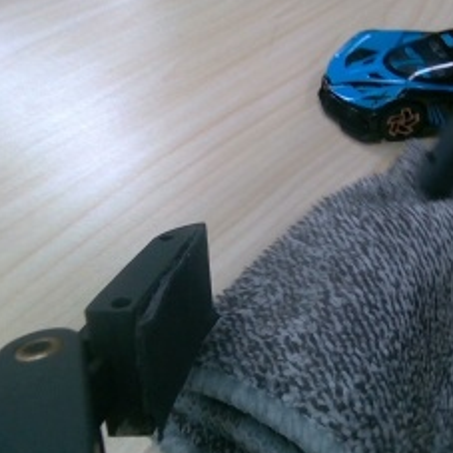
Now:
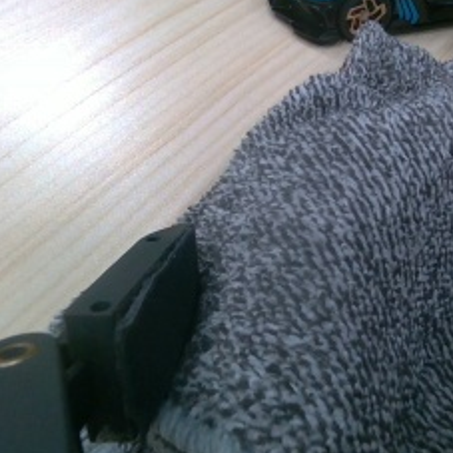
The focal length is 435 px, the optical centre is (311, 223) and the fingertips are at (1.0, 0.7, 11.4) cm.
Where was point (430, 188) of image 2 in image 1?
out of view
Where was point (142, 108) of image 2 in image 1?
[216, 190]
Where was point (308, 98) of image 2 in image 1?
[373, 187]
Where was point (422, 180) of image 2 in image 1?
out of view
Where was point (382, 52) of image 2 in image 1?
[425, 166]
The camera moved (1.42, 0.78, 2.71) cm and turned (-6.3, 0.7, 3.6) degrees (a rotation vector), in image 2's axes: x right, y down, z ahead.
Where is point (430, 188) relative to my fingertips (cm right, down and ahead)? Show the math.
In image 1: out of view, so can't triangulate
Depth by eye ~ 8.5 cm
Right of the camera = (x - centre x) * depth / focal length = (430 - 311) * 8.5 / 435 = 2.3 cm
Down from the camera = (y - centre y) * depth / focal length = (188 - 223) * 8.5 / 435 = -0.7 cm
Offset = (right, down, depth) - fingertips = (2.3, -0.7, 8.5) - (1.0, 0.7, 11.4) = (1.3, -1.4, -2.9) cm
Between the fingers? no
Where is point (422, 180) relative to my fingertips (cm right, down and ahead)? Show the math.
In image 1: out of view, so can't triangulate
Depth by eye ~ 8.4 cm
Right of the camera = (x - centre x) * depth / focal length = (422 - 311) * 8.4 / 435 = 2.1 cm
Down from the camera = (y - centre y) * depth / focal length = (180 - 223) * 8.4 / 435 = -0.8 cm
Offset = (right, down, depth) - fingertips = (2.1, -0.8, 8.4) - (1.0, 0.7, 11.4) = (1.1, -1.5, -3.0) cm
Between the fingers? no
